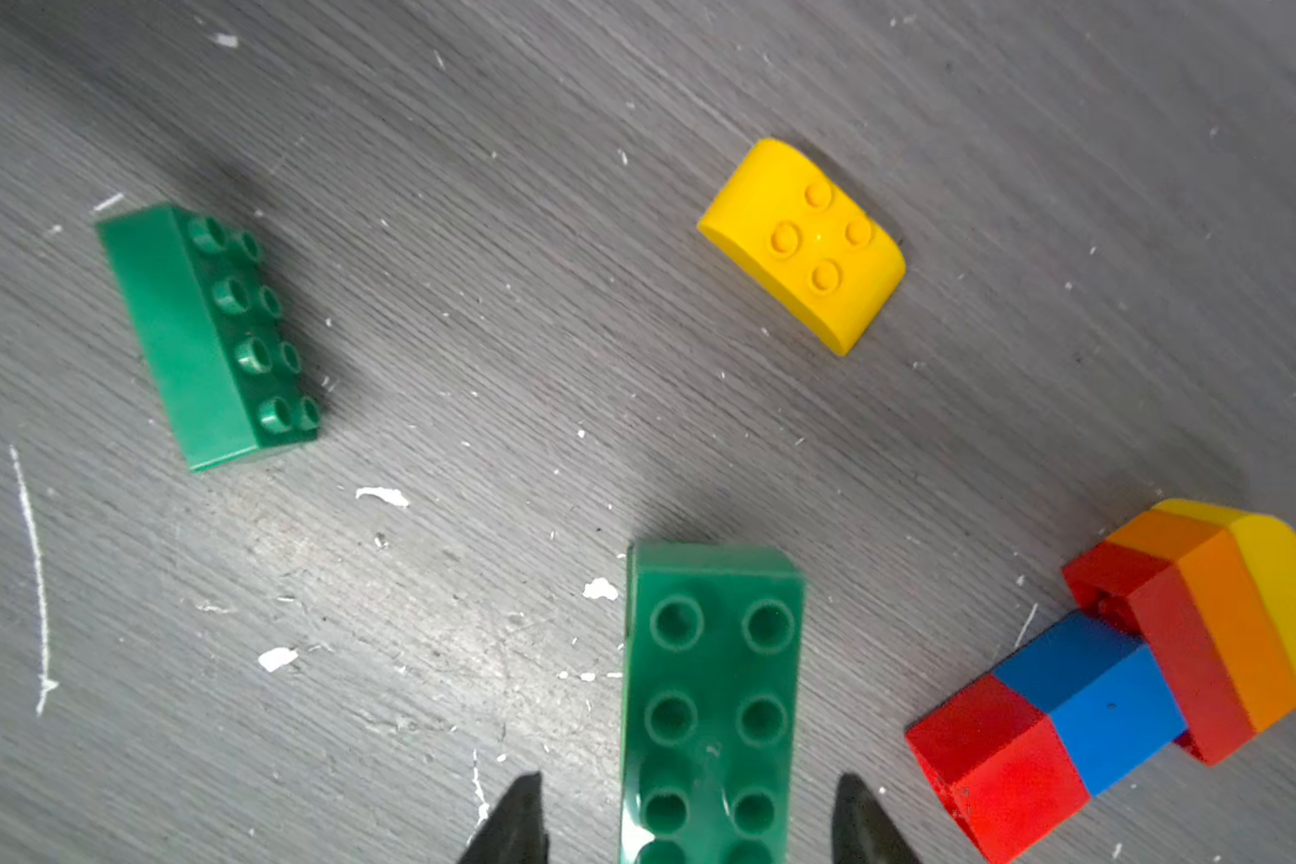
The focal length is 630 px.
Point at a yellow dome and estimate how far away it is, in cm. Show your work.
Pixel: (805, 243)
Edge pixels: (732, 176), (881, 309)
Apparent size = sqrt((881 - 732)**2 + (309 - 176)**2) = 200 px
True size ~ 5.9 cm
Distance from the camera = focal length * true size / apparent size = 630 * 5.9 / 200 = 18.6 cm
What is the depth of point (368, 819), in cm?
20.6
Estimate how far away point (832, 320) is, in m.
0.188
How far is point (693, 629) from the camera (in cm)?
10.3
